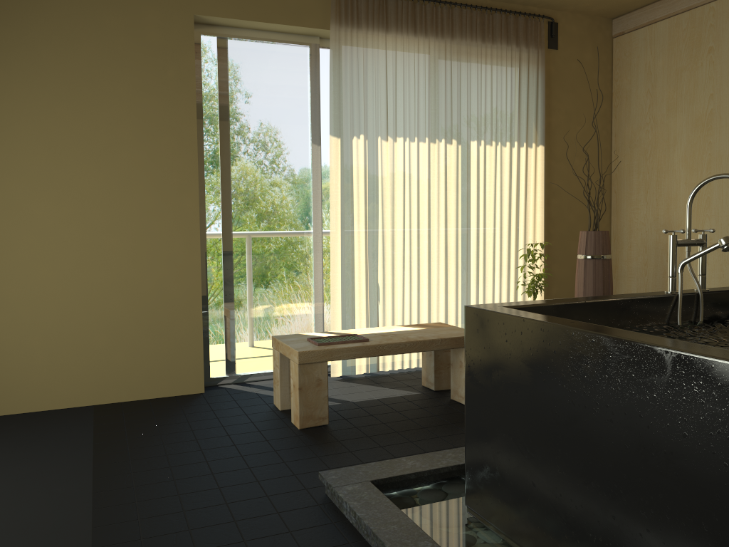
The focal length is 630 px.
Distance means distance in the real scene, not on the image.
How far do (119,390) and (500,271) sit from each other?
2.75m

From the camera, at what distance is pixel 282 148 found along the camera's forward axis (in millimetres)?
4235

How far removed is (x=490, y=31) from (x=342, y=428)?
10.0 ft

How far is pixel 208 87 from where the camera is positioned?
403cm

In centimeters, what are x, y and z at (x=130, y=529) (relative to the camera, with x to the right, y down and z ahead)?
(-80, 91, 216)

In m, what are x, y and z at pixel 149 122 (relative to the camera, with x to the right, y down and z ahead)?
(-1.27, -0.83, 3.74)

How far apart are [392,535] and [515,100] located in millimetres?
3577

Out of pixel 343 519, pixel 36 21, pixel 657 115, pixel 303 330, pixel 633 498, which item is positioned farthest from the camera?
pixel 657 115

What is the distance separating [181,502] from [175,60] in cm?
257

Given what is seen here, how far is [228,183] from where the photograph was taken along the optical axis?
411 centimetres

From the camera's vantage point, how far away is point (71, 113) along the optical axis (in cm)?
357

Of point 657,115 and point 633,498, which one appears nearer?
point 633,498

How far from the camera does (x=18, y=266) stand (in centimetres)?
351

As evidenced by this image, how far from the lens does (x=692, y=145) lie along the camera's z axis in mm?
4432

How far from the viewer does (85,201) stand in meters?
3.63

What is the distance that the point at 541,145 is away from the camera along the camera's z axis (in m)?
4.81

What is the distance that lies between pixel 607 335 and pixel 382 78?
3095 mm

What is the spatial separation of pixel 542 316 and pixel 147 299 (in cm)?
264

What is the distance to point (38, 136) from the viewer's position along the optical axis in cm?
352

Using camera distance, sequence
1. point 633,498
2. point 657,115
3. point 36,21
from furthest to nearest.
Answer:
point 657,115 → point 36,21 → point 633,498

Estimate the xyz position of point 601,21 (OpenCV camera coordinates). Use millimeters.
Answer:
(1888, -1930, 5019)

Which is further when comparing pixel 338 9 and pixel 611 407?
pixel 338 9

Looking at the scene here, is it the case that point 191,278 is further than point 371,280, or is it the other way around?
point 371,280
